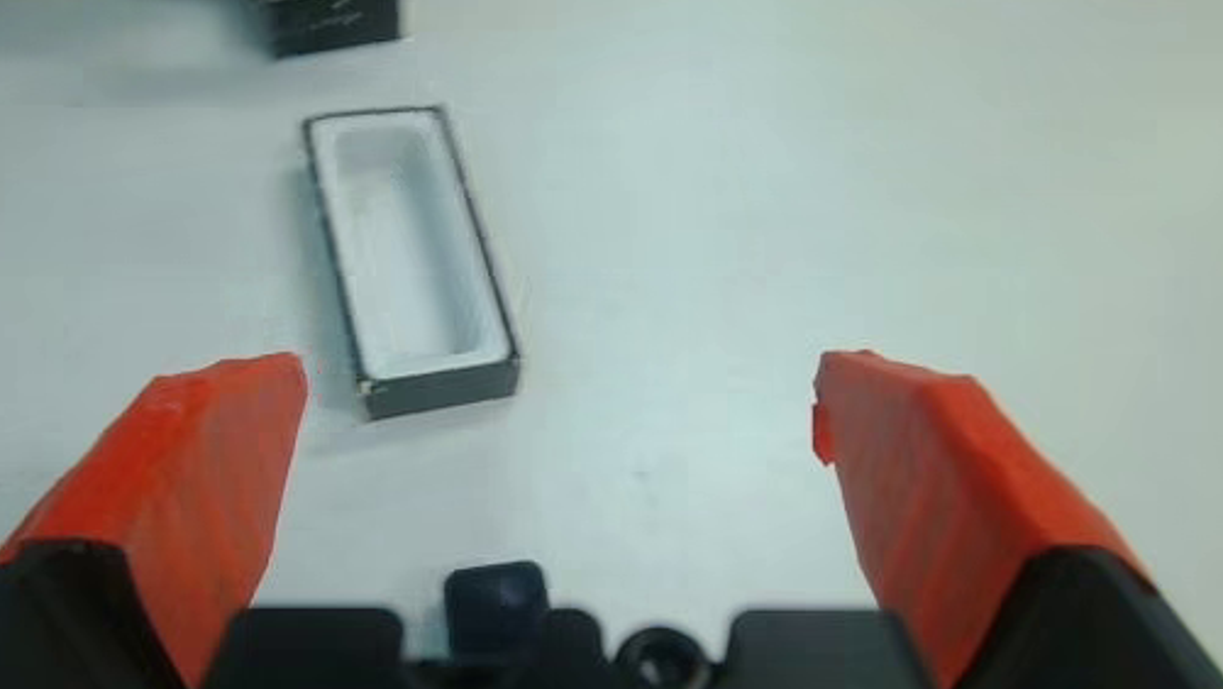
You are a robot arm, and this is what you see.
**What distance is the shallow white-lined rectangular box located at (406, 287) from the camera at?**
0.238 m.

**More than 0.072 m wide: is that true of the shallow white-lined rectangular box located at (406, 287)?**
Nope.

